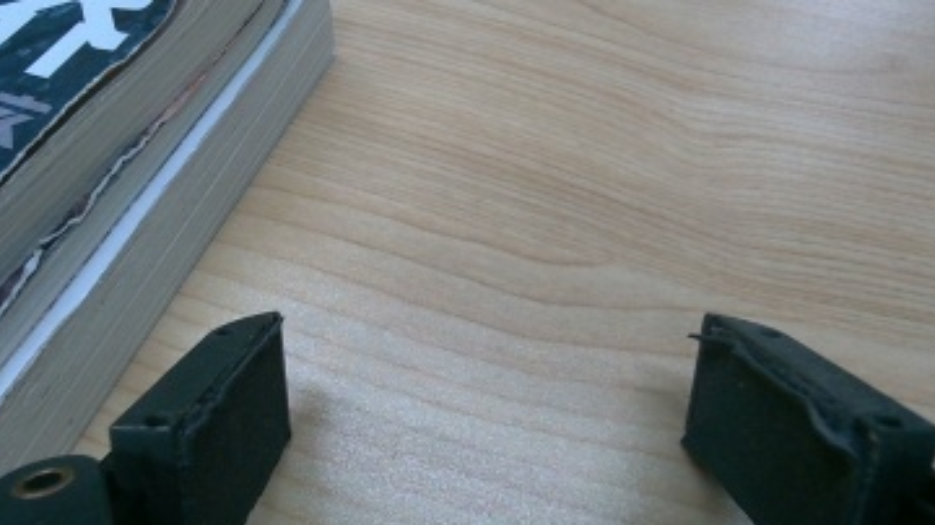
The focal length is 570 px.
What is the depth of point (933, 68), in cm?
15.2
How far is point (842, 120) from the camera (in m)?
0.142
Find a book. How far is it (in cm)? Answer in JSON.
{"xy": [27, 391], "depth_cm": 8.8}
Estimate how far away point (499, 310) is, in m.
0.116
